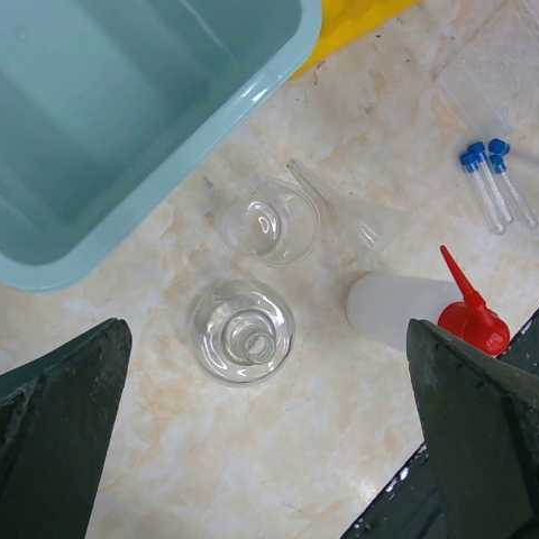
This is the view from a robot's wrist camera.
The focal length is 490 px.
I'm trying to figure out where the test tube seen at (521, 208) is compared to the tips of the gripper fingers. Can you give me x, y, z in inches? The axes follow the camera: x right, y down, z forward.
9.8, -3.1, 12.7

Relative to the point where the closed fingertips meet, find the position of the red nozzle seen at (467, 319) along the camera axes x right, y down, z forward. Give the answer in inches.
4.9, 0.4, 5.8

